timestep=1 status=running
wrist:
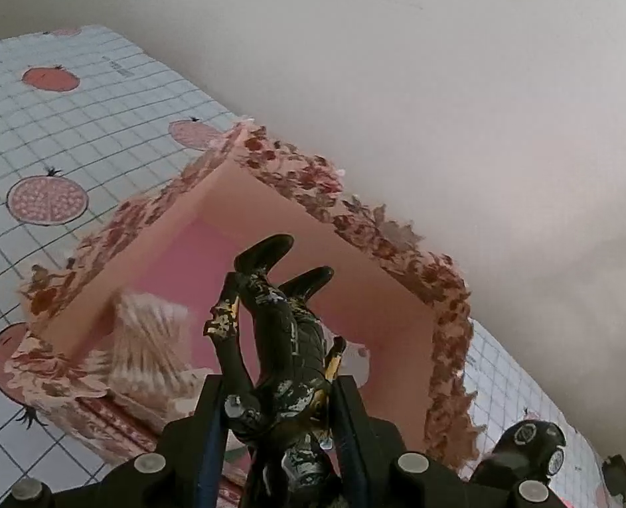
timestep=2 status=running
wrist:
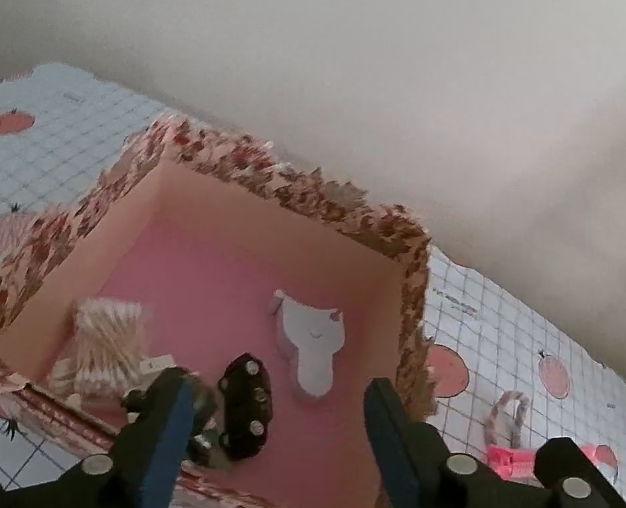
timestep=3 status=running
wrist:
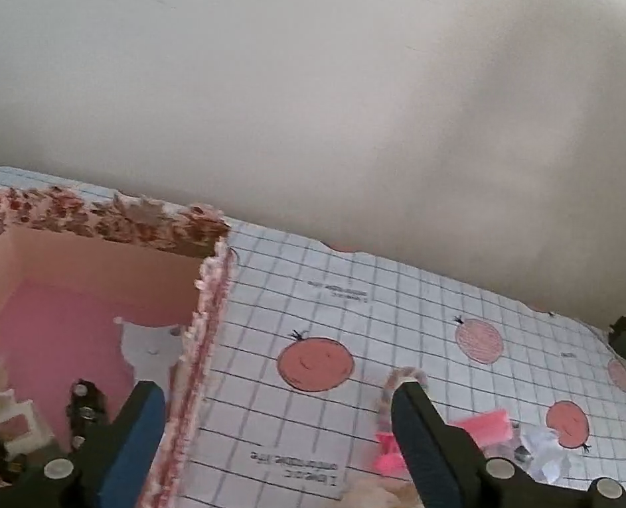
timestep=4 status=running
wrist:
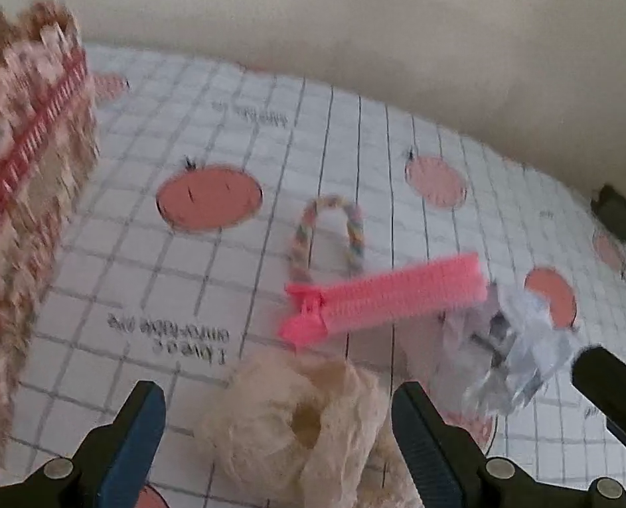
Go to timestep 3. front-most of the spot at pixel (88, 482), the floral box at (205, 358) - The spot at pixel (88, 482).
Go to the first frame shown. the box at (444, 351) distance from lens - 29.3cm.
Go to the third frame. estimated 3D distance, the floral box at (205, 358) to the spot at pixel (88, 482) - 18.8cm.
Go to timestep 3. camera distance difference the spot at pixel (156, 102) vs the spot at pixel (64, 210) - 20.8cm.
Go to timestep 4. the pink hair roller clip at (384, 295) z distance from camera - 19.2cm.
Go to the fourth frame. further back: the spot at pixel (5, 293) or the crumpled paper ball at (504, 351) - The crumpled paper ball at (504, 351).
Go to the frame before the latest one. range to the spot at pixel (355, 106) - 47.9cm.
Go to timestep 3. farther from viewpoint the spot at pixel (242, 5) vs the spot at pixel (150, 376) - The spot at pixel (242, 5).
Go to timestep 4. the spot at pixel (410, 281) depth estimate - 18.9cm.
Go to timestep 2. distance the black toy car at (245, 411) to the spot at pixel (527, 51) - 49.2cm.
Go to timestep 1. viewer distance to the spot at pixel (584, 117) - 42.0cm.
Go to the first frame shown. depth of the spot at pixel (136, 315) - 23.5cm.
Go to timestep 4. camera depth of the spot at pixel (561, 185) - 44.0cm.
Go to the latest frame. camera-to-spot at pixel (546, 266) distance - 33.3cm.
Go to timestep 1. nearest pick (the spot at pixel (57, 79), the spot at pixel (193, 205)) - The spot at pixel (193, 205).
